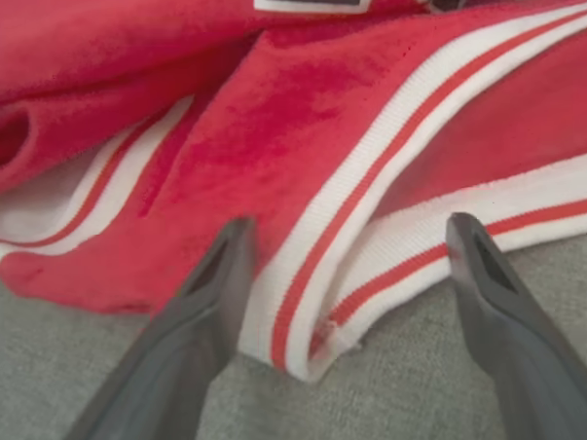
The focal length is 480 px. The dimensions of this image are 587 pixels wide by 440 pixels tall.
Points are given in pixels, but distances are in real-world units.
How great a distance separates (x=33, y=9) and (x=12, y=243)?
0.07 m

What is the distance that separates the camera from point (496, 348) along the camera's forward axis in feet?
0.25

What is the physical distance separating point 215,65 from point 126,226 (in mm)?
51

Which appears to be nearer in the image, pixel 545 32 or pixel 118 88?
pixel 545 32

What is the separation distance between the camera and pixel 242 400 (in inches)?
4.50

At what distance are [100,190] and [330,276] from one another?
0.264 ft

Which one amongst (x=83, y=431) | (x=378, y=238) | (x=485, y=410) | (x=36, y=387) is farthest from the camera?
(x=36, y=387)

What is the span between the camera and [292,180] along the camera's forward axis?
0.12 metres

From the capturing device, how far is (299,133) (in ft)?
0.42

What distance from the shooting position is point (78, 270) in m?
0.14

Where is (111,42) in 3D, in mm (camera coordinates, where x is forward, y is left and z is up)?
(123, 44, 43)

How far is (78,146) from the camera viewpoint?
0.14 meters

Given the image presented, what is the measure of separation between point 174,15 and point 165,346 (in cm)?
8.2

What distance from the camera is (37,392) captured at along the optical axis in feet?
0.46

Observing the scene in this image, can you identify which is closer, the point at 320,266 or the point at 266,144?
the point at 320,266

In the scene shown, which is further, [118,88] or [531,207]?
[118,88]

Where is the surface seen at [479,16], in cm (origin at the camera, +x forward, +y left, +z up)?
(11.3, -4.7, 5.2)

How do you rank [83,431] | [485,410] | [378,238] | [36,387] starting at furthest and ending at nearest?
1. [36,387]
2. [378,238]
3. [485,410]
4. [83,431]

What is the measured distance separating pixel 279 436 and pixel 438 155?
0.08m

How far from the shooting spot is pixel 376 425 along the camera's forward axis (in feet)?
0.33

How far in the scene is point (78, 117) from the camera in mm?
135

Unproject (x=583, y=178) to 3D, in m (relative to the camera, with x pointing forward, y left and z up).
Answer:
(0.107, -0.071, 0.010)
